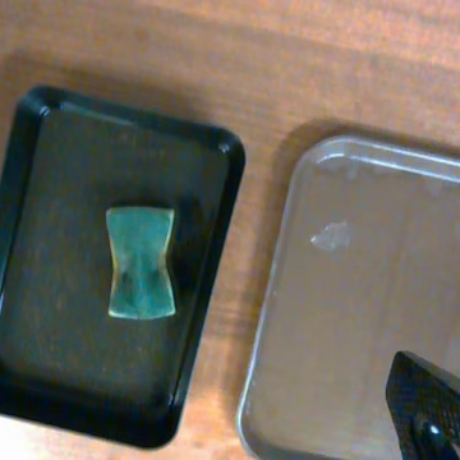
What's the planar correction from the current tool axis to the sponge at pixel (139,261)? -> Left by 3.9 cm / down by 10.1 cm
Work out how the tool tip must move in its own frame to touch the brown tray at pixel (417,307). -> Right by 20.9 cm / down by 15.6 cm / forward by 23.7 cm
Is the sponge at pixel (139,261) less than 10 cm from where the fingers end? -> Nope
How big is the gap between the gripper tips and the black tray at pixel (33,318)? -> 31.4 cm
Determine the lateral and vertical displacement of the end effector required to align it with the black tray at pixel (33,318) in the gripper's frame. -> Left by 13.9 cm / down by 16.3 cm
